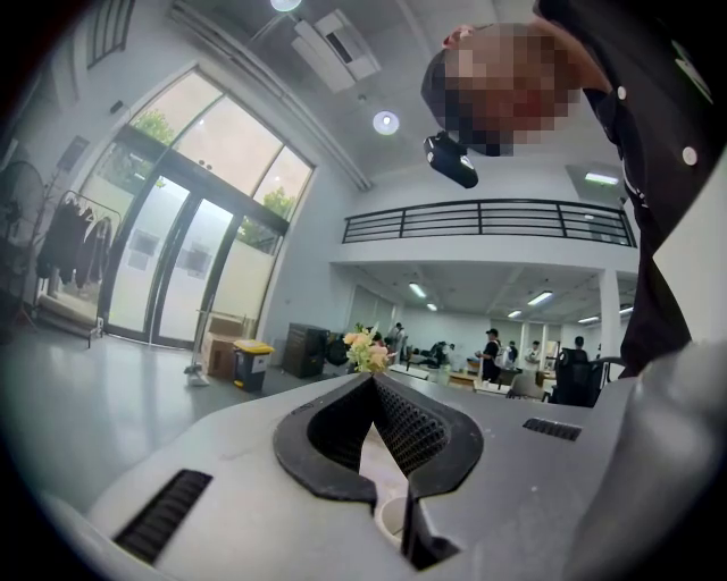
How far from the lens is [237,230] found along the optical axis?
239.1 centimetres

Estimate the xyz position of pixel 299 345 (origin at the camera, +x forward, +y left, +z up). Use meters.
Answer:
(2.580, 1.091, -0.912)

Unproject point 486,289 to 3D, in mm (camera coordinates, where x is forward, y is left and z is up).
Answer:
(3856, -3028, -26)

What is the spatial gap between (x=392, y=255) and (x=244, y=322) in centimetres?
290.5

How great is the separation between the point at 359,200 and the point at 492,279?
3.778 metres

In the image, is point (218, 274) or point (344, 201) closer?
point (218, 274)

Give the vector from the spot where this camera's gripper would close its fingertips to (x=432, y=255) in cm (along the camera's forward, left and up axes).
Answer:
(262.0, -107.0, 60.4)

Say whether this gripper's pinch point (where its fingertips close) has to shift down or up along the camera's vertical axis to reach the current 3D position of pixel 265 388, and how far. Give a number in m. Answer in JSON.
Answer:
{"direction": "down", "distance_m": 1.206}

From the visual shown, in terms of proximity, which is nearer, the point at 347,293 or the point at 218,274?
the point at 218,274

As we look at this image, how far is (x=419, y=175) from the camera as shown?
138.24 inches

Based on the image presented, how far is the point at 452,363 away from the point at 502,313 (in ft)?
8.590

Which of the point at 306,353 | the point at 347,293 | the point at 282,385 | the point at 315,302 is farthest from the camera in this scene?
the point at 347,293

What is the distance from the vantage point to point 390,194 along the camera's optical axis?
377.6 cm

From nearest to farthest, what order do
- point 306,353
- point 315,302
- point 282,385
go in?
point 282,385, point 306,353, point 315,302

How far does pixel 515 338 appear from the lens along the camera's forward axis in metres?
5.040

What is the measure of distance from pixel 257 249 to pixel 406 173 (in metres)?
3.715

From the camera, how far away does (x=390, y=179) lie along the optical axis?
3.933m

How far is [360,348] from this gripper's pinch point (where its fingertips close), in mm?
425

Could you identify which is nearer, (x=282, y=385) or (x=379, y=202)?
(x=282, y=385)

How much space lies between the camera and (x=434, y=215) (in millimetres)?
3068

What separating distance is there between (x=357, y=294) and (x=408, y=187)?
3.072 meters

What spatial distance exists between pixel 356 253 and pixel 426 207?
5.621 ft

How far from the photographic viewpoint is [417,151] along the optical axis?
11.649ft

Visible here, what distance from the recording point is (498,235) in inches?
89.20

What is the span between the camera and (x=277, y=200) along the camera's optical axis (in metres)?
2.931

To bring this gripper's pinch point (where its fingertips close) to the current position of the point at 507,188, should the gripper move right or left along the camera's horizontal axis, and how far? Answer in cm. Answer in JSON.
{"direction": "right", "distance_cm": 260.5}

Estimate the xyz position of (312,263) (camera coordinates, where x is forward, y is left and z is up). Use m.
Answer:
(3.492, 1.140, 0.528)
